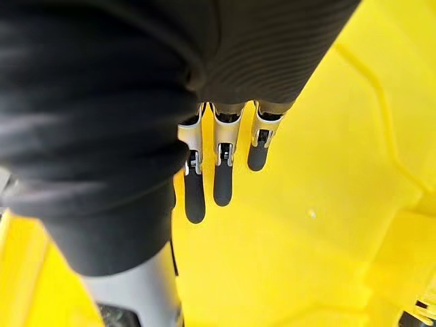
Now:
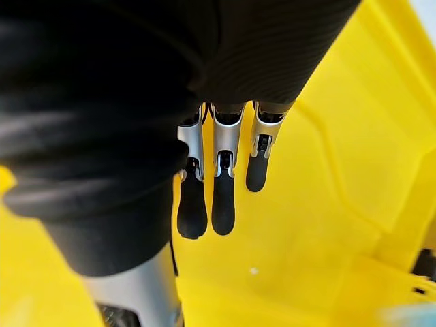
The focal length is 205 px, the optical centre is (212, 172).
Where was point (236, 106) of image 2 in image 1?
on the gripper
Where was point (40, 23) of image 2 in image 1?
on the gripper
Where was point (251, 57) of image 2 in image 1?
on the gripper
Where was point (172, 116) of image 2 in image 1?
on the gripper
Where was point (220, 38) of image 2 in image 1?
on the gripper
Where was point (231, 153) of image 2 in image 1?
moved
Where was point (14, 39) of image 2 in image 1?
on the gripper
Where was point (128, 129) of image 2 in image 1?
on the gripper
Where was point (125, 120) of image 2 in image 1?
on the gripper
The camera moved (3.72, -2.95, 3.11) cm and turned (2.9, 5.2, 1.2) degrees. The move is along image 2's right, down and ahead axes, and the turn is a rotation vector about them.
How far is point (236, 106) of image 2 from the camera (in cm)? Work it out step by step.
Match in image 1: it moves with the camera, so can't triangulate
Depth by eye ≈ 10.0 cm
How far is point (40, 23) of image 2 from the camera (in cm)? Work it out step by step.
Match in image 1: it moves with the camera, so can't triangulate
Depth by eye ≈ 3.5 cm
